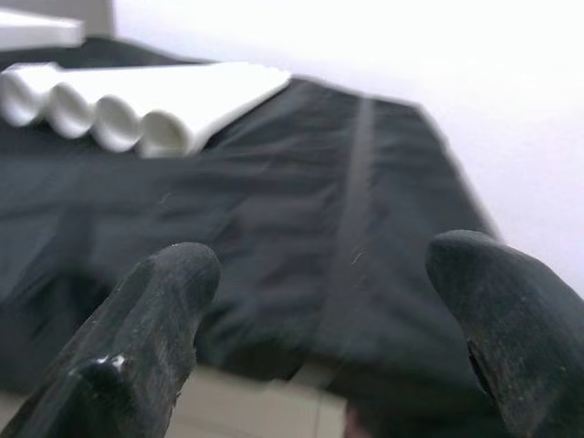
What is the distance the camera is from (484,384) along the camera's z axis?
8.2cm

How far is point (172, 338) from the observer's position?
71mm

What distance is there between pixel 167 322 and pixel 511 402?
66 millimetres

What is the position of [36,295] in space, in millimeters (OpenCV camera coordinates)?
(-119, 38, 173)

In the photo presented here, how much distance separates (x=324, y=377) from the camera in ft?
0.54

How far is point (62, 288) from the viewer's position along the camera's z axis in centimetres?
17.7

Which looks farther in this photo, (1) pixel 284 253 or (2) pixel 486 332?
(1) pixel 284 253

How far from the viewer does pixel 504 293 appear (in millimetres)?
72

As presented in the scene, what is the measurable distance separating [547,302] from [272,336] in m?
0.13

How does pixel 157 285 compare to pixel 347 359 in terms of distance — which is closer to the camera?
pixel 157 285

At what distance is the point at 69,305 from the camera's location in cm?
17.3

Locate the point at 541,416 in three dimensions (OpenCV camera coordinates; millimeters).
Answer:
(41, 34, 61)

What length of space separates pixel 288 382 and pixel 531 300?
12.7cm

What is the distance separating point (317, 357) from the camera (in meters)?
0.17

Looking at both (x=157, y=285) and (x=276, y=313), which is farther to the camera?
(x=276, y=313)

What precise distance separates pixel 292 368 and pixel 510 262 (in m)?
0.12

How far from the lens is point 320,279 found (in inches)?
8.30
